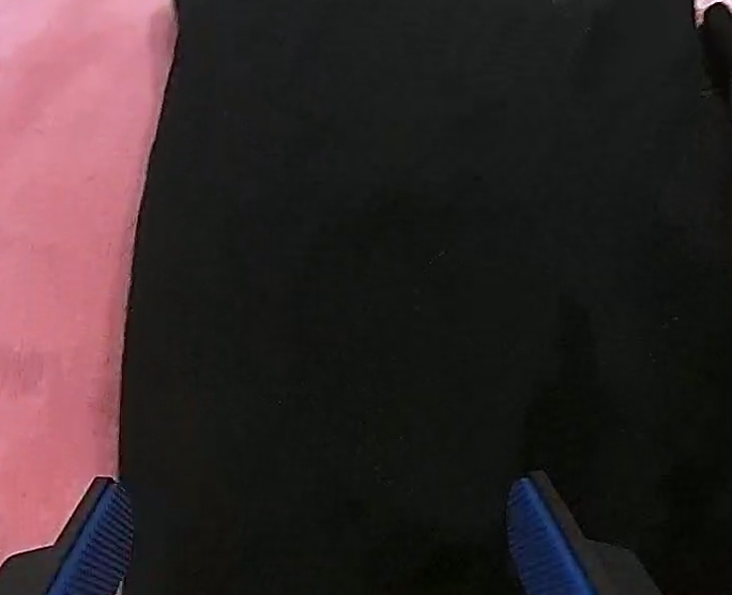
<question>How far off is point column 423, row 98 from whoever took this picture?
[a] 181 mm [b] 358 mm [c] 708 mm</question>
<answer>[a] 181 mm</answer>
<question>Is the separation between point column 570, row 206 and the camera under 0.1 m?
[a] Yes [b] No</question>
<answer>[b] No</answer>
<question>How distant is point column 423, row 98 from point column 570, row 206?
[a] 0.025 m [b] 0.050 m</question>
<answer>[b] 0.050 m</answer>
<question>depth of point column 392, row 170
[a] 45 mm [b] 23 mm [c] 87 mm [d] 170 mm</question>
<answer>[d] 170 mm</answer>
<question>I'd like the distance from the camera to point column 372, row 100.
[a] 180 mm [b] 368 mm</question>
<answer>[a] 180 mm</answer>
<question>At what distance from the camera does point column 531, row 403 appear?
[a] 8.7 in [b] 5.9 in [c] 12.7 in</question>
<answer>[b] 5.9 in</answer>
